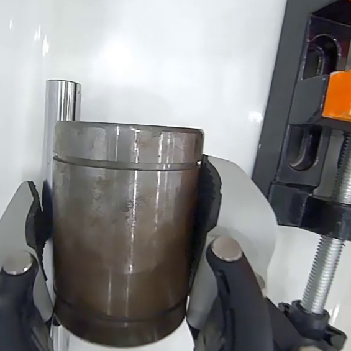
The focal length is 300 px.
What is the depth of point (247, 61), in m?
0.135
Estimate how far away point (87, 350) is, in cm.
15.7
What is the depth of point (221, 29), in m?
0.131
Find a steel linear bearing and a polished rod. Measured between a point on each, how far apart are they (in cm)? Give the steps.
Steel linear bearing: at (122, 229), depth ≈ 9.0 cm
Polished rod: at (63, 112), depth ≈ 12.2 cm
Gap in the image plane ≈ 5.0 cm
Depth gap = 12.2 − 9.0 = 3.2 cm
Total distance = √(gap in the image plane² + depth gap²) = √(5.0² + 3.2²) = 5.9 cm
